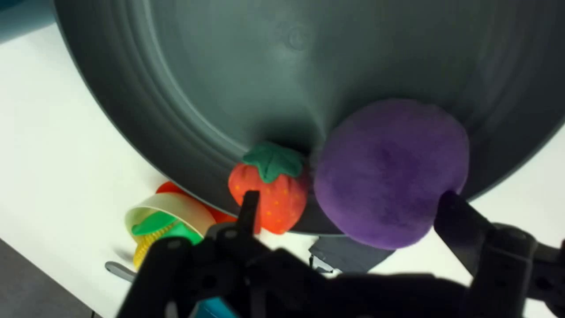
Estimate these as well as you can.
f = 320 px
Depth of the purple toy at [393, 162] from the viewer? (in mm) Close to 149 mm.
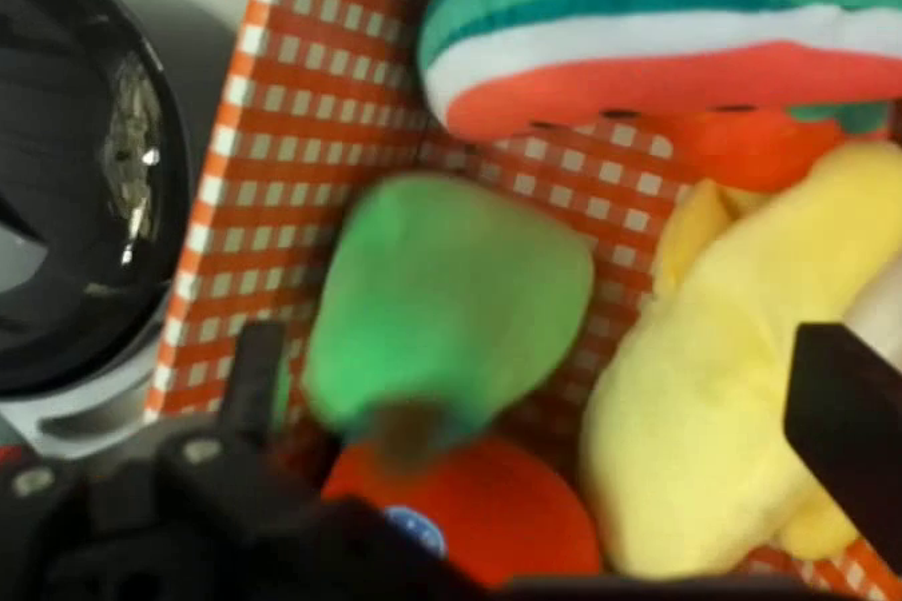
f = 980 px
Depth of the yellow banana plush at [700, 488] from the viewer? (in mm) Close to 227 mm.
